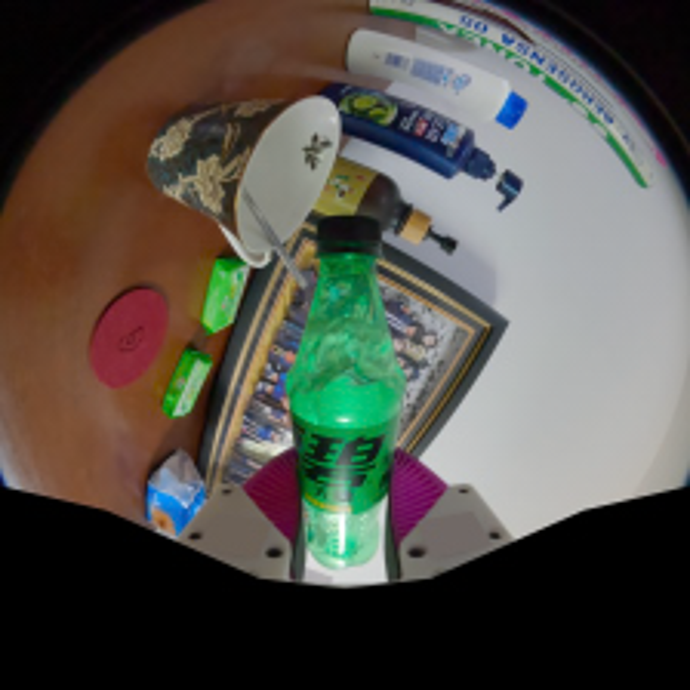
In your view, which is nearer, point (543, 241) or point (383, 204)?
point (383, 204)

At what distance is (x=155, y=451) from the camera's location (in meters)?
0.268

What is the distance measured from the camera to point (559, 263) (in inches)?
14.15

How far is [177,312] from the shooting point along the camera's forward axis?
220 millimetres

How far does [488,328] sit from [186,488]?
490mm

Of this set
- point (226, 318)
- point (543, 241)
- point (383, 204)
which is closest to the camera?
point (383, 204)

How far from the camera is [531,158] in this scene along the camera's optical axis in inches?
12.29

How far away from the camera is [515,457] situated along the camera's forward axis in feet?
1.517

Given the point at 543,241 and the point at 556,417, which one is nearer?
the point at 543,241

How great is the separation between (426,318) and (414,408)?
147 millimetres

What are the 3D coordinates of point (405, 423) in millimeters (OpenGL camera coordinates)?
(98, -131, -425)

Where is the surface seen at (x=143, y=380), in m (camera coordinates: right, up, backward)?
(-0.196, -0.035, -0.204)

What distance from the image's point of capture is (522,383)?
1.391ft

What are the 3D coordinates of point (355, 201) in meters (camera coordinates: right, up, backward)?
(0.010, 0.136, -0.232)

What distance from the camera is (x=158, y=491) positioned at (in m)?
0.249

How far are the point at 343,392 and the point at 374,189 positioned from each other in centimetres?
21.3

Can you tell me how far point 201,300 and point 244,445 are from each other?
0.286m

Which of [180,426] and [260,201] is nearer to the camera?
[260,201]

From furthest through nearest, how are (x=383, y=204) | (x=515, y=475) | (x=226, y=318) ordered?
(x=515, y=475) > (x=226, y=318) > (x=383, y=204)

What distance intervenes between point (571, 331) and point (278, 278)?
0.535 m

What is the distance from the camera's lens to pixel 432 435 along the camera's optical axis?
1.319 feet

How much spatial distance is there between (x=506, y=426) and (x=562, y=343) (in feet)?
0.656

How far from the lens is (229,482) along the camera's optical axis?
464 mm
